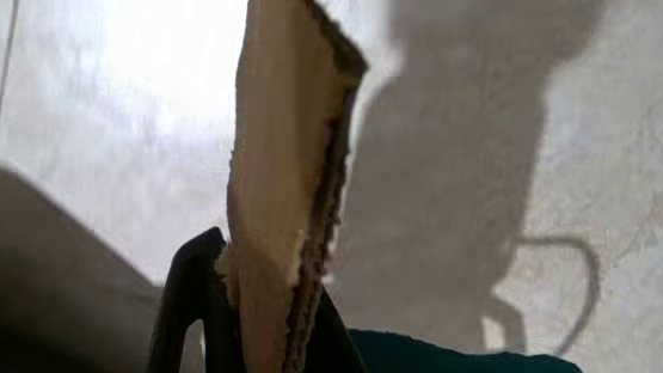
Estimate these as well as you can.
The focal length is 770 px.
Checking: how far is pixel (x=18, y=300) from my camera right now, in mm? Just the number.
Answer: 538
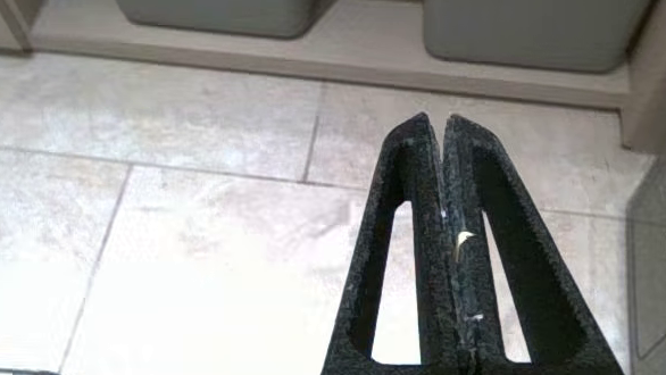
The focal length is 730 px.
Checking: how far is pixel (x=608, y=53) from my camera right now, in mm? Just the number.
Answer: 791
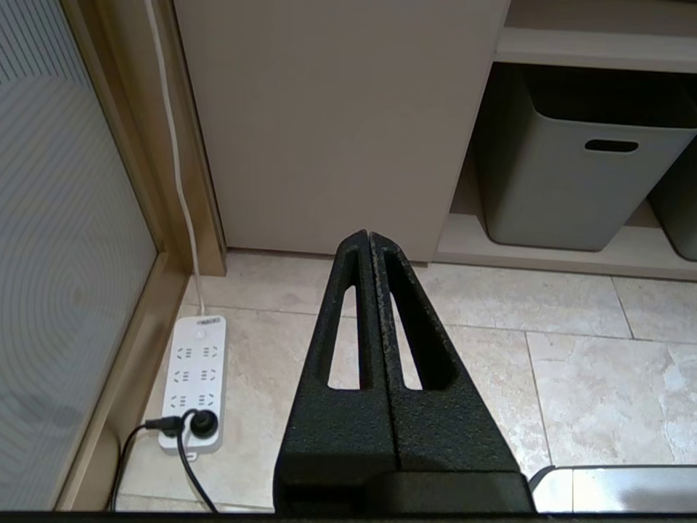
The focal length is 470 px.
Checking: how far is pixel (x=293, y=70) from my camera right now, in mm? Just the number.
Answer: 628
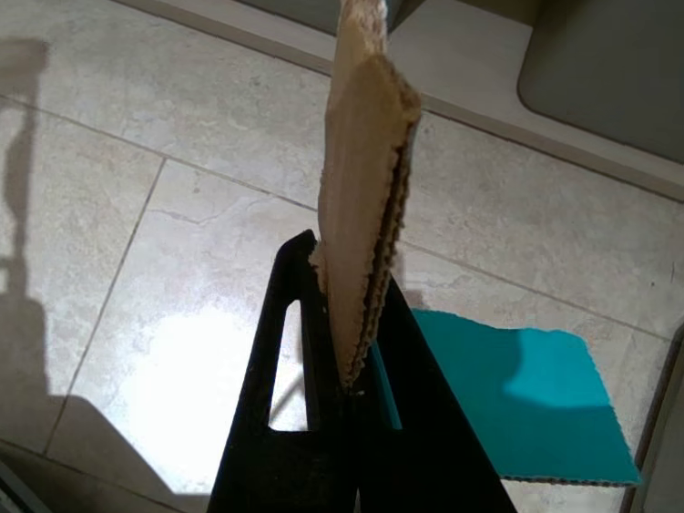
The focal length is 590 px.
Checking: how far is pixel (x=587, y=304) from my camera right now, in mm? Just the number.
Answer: 633
